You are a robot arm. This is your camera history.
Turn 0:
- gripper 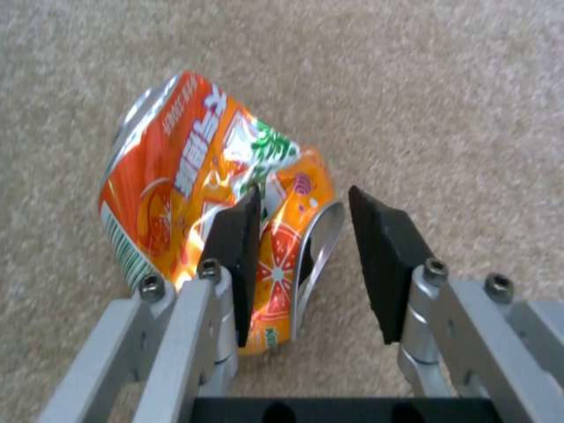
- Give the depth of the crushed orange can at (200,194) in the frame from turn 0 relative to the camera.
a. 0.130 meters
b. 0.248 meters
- a
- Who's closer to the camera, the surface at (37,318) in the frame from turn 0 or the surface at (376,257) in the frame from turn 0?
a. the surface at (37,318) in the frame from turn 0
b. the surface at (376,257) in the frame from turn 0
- b
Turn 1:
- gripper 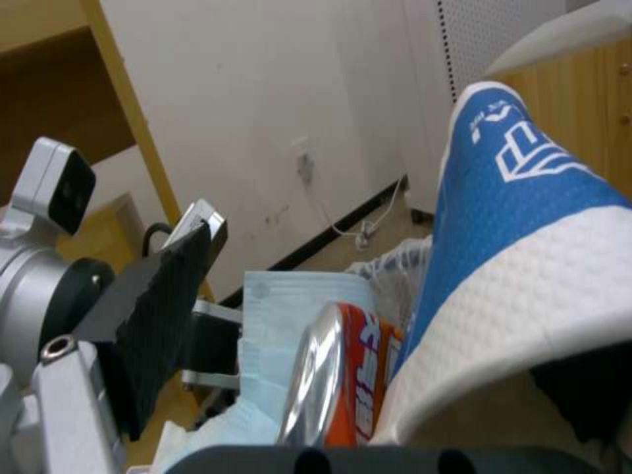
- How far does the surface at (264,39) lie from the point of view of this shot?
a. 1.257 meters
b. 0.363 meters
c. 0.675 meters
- a
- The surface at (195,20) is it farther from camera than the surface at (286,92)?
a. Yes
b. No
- b
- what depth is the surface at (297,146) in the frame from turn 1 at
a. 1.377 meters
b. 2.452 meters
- a
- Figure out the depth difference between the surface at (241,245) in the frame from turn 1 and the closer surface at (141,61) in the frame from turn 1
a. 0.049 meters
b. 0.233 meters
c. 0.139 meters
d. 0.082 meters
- b
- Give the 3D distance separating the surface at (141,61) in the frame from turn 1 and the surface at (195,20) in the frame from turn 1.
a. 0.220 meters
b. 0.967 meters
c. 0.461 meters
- a
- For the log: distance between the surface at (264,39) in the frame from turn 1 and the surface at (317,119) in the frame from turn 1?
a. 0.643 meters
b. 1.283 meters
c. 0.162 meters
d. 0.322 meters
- d
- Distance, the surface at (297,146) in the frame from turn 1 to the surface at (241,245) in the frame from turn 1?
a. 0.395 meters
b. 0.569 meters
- a
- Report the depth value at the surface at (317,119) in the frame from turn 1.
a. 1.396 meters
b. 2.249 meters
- a
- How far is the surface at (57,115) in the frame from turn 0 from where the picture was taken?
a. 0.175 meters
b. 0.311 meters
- a
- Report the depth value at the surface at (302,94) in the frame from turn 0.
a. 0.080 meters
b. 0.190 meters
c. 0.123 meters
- b
